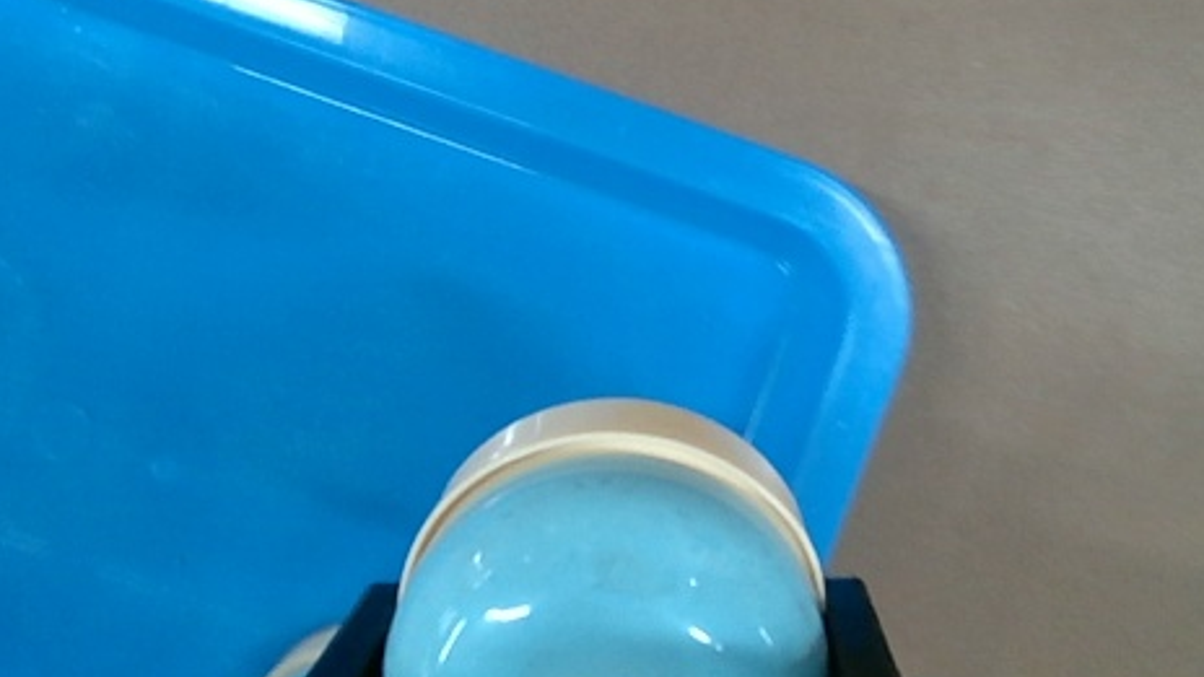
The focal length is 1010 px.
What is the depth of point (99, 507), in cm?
26.8
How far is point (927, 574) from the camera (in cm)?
25.9
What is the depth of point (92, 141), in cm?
25.8
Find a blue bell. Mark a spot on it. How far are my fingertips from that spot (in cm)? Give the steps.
Where the fingertips would meet: at (614, 621), depth ≈ 16.4 cm
Blue bell: at (608, 639), depth ≈ 11.6 cm
Forward = object depth - fingertip depth = 11.6 - 16.4 = -4.8 cm
Right of the fingertips ≈ 0.2 cm
Down from the fingertips ≈ -1.5 cm
Straight-line distance = sqrt(forward^2 + right^2 + down^2) = sqrt((-4.8)^2 + 0.2^2 + (-1.5)^2) = 5.0 cm
